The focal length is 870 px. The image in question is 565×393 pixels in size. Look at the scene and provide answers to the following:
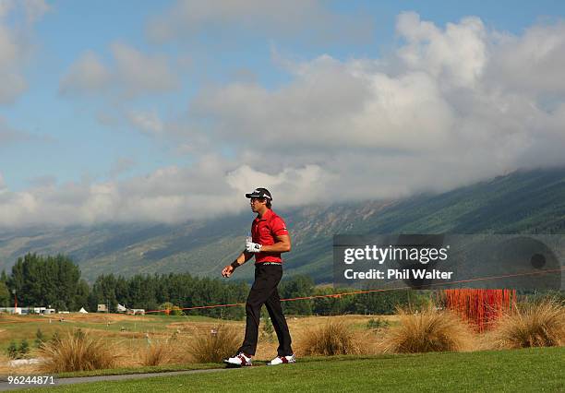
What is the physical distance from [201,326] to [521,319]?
5.97 m

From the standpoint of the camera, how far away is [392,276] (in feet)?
83.1

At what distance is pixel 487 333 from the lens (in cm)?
1655

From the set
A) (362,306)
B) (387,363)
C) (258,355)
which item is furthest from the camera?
(362,306)

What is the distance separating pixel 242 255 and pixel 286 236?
0.76 m

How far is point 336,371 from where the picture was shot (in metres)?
11.8

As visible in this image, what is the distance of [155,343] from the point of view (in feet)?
52.1

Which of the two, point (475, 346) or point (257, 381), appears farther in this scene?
point (475, 346)

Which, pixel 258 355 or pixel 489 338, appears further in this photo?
pixel 258 355

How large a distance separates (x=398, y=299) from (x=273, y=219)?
528 inches

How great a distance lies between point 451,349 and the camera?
15.5m

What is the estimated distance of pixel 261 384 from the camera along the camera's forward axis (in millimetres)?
10766

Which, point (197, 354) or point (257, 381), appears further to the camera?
point (197, 354)

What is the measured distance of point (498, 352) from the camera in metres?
13.1

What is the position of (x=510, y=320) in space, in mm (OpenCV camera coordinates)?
(4046, 2207, 15391)

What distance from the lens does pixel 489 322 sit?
61.0 ft

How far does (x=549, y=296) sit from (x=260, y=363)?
6405mm

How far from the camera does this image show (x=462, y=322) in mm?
17547

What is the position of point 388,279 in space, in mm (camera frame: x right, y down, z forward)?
(2988, 2361, 24469)

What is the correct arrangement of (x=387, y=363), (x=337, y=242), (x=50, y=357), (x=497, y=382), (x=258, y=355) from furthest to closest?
(x=337, y=242), (x=258, y=355), (x=50, y=357), (x=387, y=363), (x=497, y=382)

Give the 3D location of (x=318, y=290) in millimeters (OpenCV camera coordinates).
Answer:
(3141, 8070, 74562)

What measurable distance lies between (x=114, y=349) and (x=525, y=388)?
856cm

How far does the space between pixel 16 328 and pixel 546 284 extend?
33.8 meters
